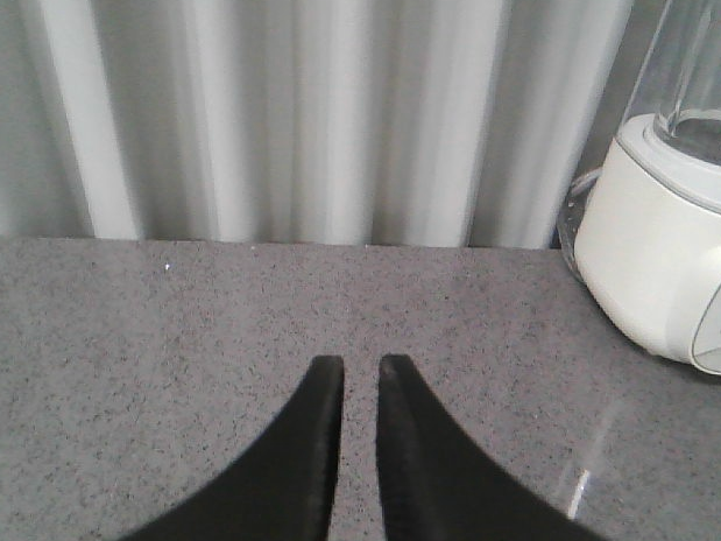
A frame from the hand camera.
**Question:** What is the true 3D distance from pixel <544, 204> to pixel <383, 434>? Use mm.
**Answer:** 626 millimeters

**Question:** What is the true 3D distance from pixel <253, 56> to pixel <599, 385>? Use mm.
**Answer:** 444 millimeters

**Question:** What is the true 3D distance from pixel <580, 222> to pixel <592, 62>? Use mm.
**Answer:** 166 millimeters

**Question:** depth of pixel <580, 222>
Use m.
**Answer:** 0.629 meters

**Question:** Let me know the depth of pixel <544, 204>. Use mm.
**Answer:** 673 millimeters

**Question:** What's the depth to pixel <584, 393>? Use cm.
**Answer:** 50.9 centimeters

